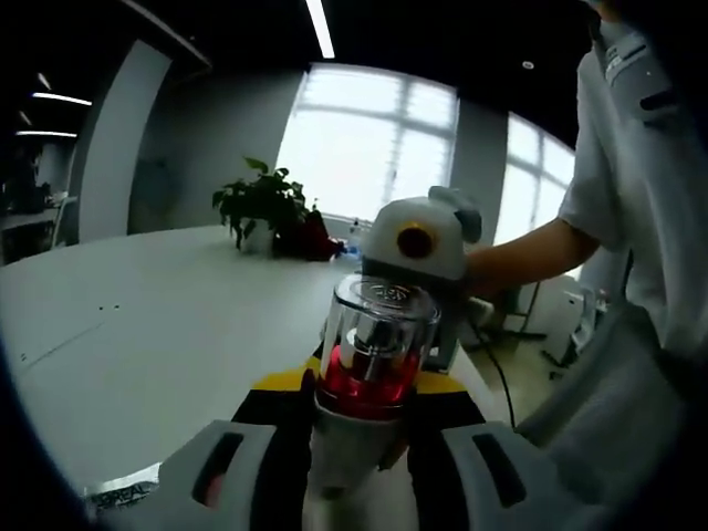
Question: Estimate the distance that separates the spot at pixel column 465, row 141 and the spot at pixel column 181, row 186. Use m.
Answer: 3.34 m.

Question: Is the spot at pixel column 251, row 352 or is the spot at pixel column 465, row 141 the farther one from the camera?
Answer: The spot at pixel column 465, row 141.

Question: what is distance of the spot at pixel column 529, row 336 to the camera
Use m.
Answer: 2.42 m.

